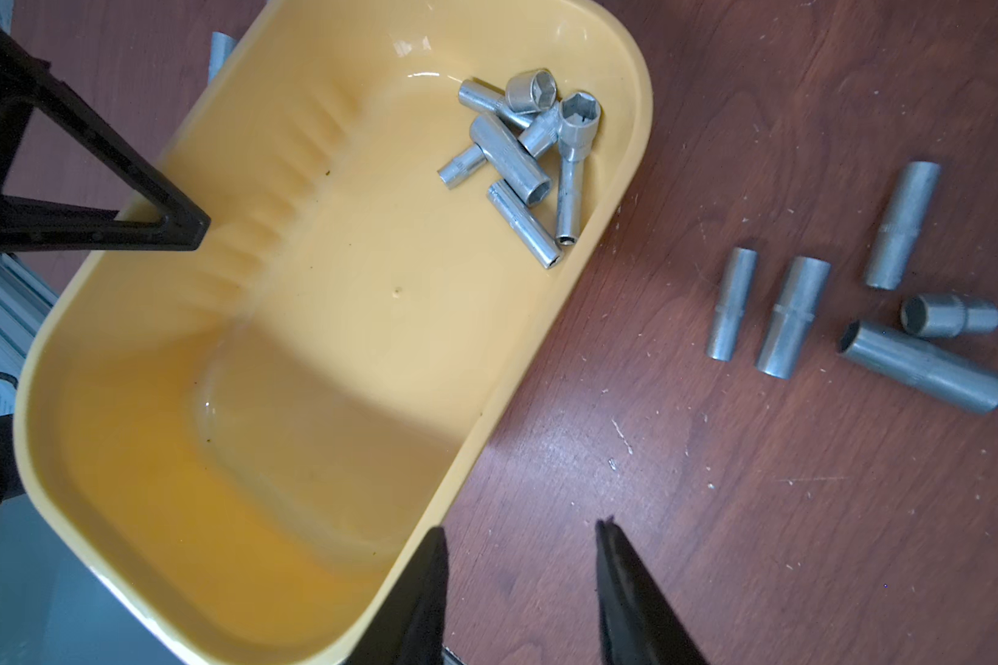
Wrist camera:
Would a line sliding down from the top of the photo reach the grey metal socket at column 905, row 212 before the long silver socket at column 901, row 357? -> yes
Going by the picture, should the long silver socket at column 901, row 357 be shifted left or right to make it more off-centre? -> right
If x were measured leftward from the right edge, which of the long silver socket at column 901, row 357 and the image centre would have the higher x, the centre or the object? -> the centre
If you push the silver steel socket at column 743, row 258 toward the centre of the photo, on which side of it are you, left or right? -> right
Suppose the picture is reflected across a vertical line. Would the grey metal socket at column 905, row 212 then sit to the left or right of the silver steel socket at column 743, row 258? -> left
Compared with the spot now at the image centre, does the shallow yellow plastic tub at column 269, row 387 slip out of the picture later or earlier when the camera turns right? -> earlier
